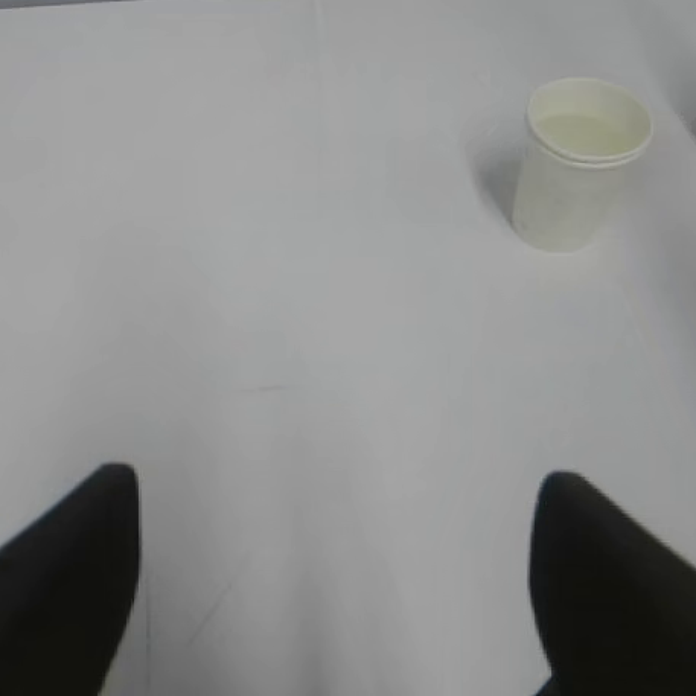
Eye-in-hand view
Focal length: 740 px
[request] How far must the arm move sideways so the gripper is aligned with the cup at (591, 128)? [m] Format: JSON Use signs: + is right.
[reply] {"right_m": 0.135}
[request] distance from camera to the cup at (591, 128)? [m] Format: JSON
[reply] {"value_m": 0.406}
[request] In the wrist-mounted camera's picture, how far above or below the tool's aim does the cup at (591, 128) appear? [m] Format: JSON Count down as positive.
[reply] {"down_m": -0.022}
